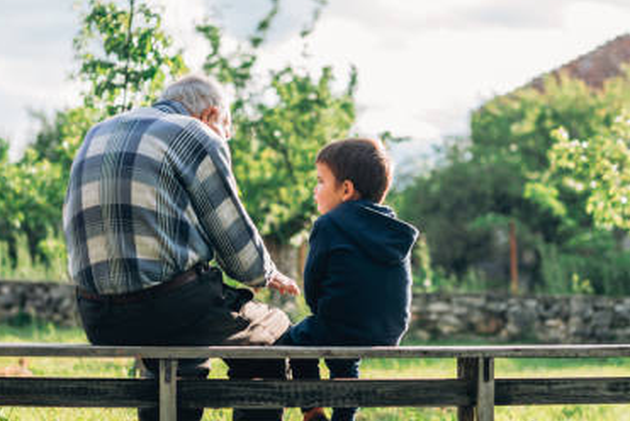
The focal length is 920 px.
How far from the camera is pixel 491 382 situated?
12.5ft

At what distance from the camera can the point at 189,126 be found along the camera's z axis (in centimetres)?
365

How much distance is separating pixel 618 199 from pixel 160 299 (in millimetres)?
7874

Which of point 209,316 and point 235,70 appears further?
point 235,70

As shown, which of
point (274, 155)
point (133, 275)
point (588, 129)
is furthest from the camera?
point (588, 129)

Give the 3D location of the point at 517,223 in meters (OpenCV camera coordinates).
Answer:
(3.76, 0.24, 16.97)

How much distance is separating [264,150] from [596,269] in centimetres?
681

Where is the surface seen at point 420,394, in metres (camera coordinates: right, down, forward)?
(0.44, 0.77, 3.84)

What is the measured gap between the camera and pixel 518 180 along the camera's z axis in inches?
679

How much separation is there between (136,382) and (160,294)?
42 centimetres

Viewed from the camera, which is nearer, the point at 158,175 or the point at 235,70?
the point at 158,175

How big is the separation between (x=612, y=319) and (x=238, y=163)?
21.2ft

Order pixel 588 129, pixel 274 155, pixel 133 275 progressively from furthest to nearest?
pixel 588 129 → pixel 274 155 → pixel 133 275

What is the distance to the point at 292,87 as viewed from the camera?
435 inches

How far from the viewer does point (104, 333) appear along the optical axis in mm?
3709

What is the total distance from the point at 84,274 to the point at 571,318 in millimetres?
11224

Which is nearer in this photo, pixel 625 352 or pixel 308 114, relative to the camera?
pixel 625 352

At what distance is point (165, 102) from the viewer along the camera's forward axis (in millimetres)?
3883

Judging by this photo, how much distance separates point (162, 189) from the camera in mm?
3547

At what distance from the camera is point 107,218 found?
3545 millimetres

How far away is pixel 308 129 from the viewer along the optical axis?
11.1 m

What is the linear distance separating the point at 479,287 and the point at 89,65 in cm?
962

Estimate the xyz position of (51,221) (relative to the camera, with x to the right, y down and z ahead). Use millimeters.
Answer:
(-4955, 208, 17518)
